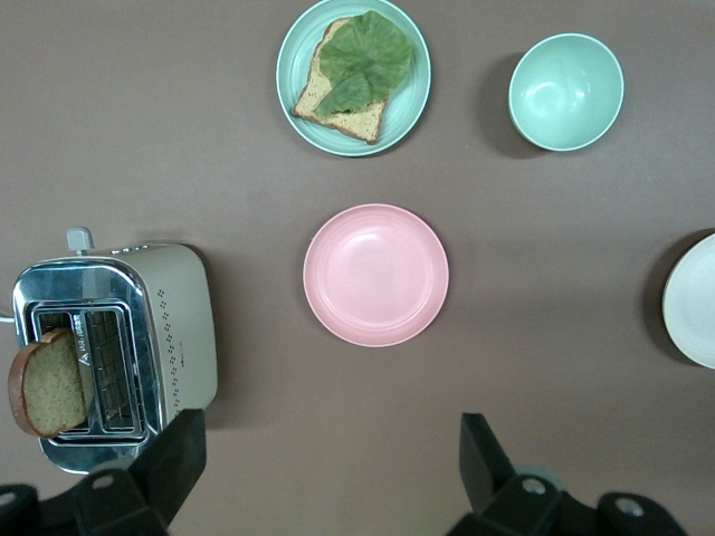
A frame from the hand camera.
Pixel (469, 154): less than 100 centimeters from camera? Return JSON. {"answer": true}
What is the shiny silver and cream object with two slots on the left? A toaster
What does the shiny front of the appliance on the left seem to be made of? Polished metal
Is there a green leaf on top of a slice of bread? Yes, there is
Which is farther away in this picture, pixel (217, 456) or the spot at (692, 300)? Return JSON. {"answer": "pixel (217, 456)"}
What distance separates the pale pink plate at (375, 275) from the camera in cm? Return JSON. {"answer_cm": 61.6}
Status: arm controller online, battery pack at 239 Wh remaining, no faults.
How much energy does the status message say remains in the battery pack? 239 Wh
